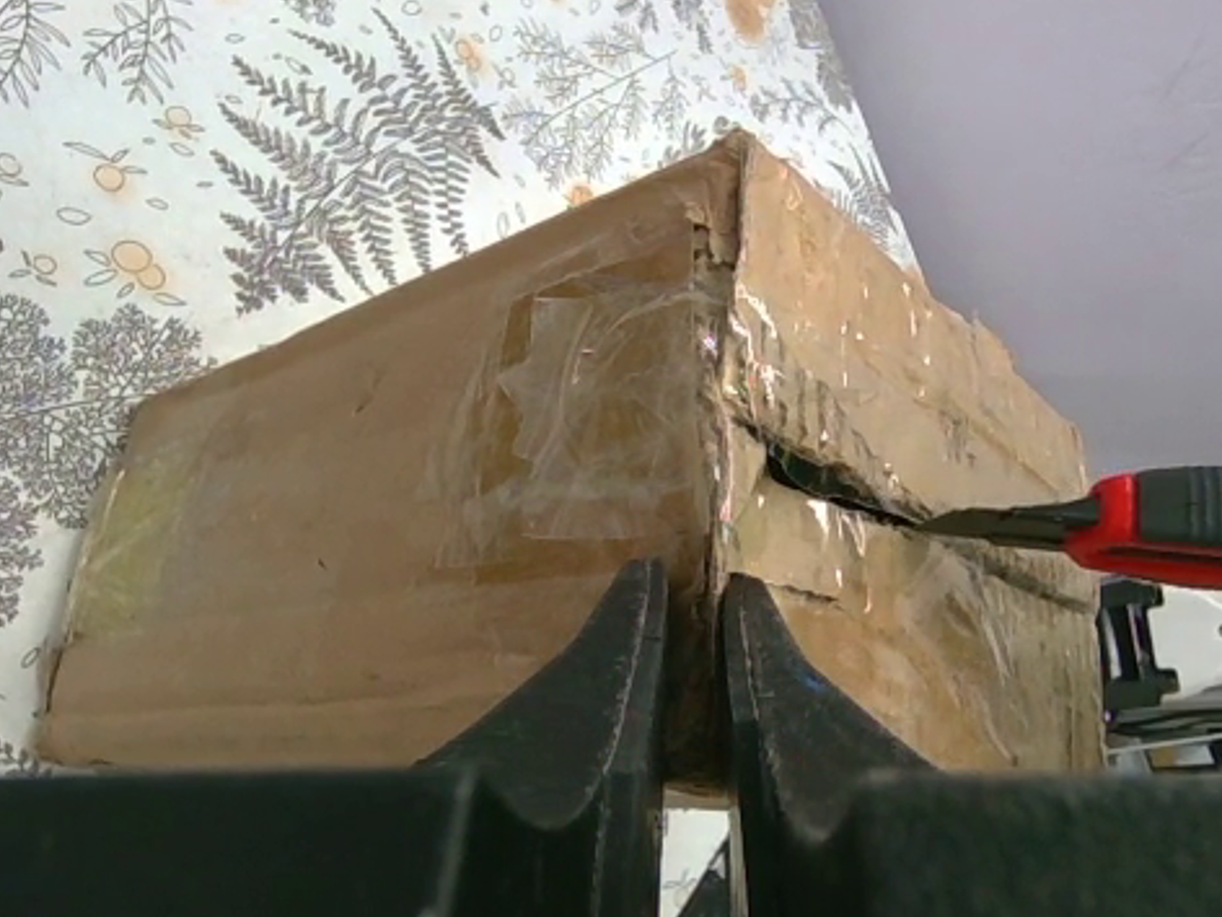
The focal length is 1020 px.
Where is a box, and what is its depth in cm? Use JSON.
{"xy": [361, 524], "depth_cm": 19.0}
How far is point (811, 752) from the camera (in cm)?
8.1
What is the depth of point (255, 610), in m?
0.205
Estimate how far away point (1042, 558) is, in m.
0.239
